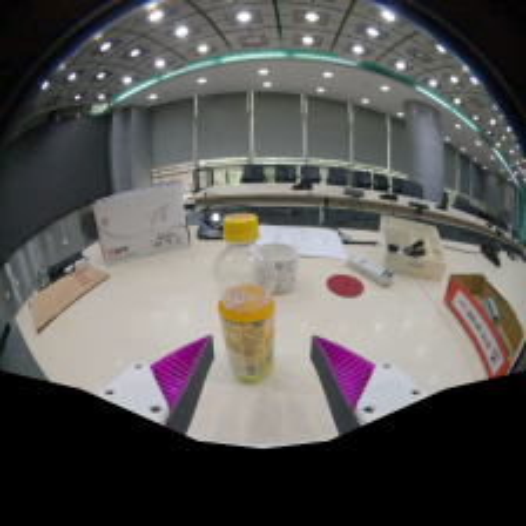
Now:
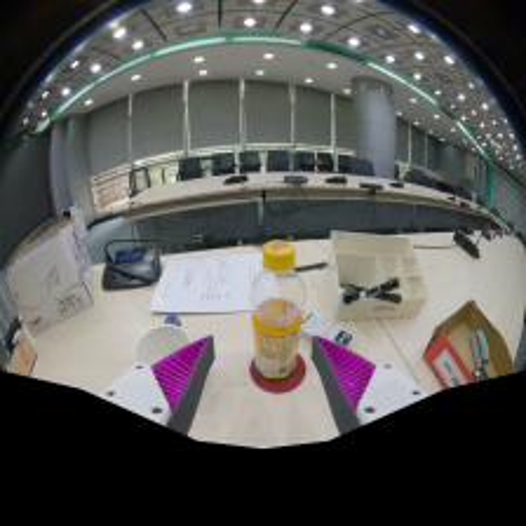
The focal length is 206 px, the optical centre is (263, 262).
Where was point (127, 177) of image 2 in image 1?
[191, 174]
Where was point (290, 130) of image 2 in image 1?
[348, 148]
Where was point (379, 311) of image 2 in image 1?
[412, 267]
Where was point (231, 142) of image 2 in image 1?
[294, 154]
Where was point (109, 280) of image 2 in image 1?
[206, 232]
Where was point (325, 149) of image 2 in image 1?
[381, 170]
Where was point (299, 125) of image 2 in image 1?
[357, 144]
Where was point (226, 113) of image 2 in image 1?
[289, 126]
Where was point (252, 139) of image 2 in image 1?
[313, 154]
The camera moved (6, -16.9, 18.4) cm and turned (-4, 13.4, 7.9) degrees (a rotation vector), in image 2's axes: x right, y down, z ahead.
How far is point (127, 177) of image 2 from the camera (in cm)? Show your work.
Same point in image 1: (191, 174)
Lens distortion: too large to triangulate
Depth ≈ 381.8 cm
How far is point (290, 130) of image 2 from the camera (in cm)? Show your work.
Same point in image 1: (348, 148)
Lens distortion: too large to triangulate
Depth ≈ 460.9 cm
